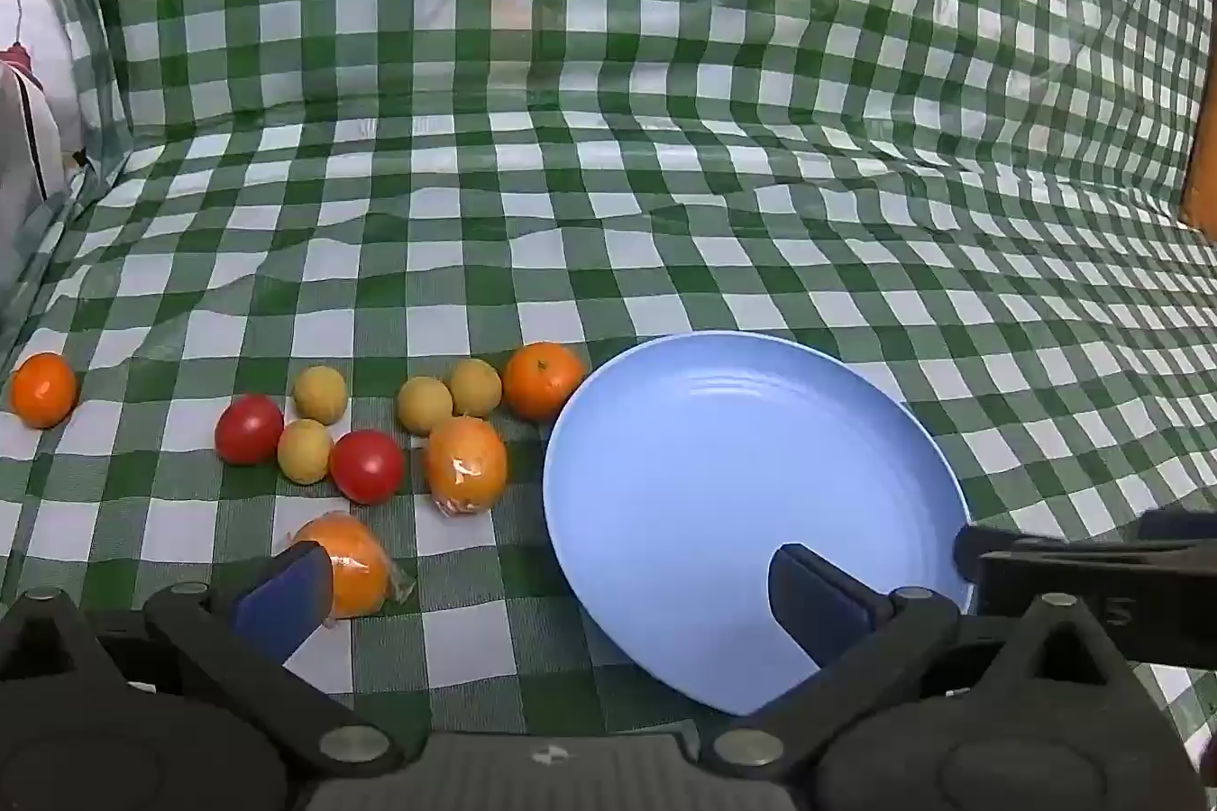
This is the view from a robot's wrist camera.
In Hebrew reading order, which of the red fruit at pixel (365, 462) or the small orange at pixel (44, 385) would be read last?
[1] the red fruit [2] the small orange

2

Would a gripper moving from the small orange at pixel (44, 385) to the red fruit at pixel (365, 462) need to go rightward in the frame?
[1] yes [2] no

1

